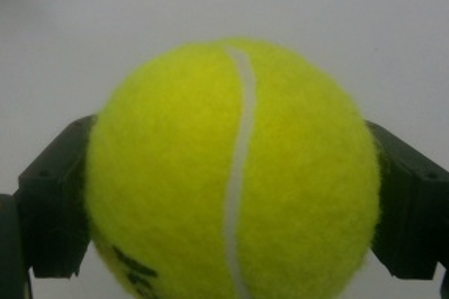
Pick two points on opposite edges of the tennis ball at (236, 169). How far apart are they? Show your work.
Actual size ~ 6.1 cm
Endpoints: (86, 169), (377, 169)
Size in the image = 377 - 86 = 291 px
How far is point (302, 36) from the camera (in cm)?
26.2
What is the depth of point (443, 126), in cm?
21.2
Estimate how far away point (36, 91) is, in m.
0.230
